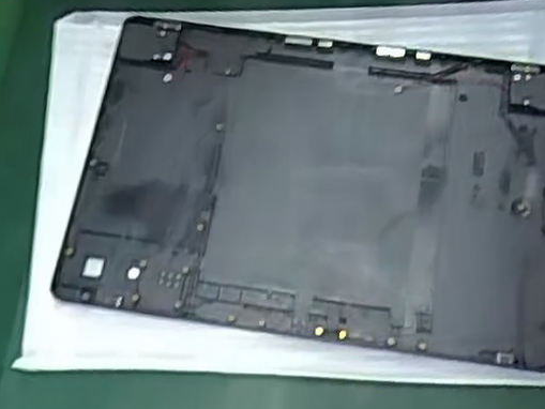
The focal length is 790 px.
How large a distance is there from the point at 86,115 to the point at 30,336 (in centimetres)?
11.3

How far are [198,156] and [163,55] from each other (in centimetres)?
6.0

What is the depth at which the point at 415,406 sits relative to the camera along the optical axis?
0.35m

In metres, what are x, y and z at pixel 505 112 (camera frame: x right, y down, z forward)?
(0.117, -0.046, 0.389)

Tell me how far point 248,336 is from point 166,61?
0.495 ft

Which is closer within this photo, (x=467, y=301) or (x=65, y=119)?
(x=467, y=301)

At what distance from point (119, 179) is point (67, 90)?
0.06 meters

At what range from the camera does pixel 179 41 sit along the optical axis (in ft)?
1.37

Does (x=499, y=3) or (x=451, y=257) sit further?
(x=499, y=3)

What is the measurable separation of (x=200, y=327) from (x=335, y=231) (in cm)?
7.8

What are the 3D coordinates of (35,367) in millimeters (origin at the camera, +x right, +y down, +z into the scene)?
(-105, 73, 363)

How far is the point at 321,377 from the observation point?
35.3 cm

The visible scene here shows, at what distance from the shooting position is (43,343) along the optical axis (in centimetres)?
36.7

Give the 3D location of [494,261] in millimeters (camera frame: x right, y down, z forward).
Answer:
(105, 27, 370)

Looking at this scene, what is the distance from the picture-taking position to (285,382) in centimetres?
35.3

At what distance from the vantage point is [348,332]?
36.4 cm

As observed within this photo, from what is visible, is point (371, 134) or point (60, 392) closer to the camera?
point (60, 392)

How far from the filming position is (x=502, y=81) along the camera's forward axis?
39.4cm

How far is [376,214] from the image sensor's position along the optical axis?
0.39 m

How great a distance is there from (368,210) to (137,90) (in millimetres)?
134

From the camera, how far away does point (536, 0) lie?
405 millimetres
